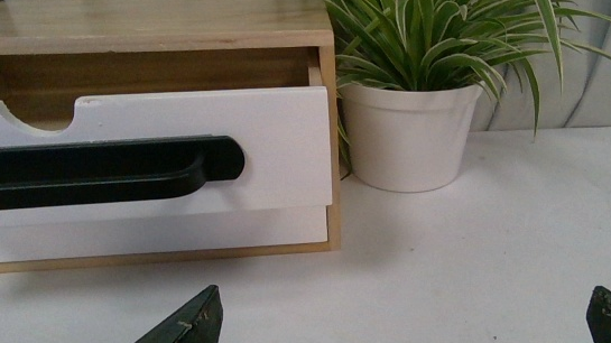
gripper pushed 70 cm where it points... still short of the potted plant? Answer yes or no.
=> no
If the gripper moves 30 cm in the direction it points, is it still short of the handle, or not? Answer yes or no.
=> no
Does the handle sit on the left-hand side of the gripper in this picture? Answer yes or no.
=> yes
In order to align with the potted plant, should the arm translate left or right?
=> right
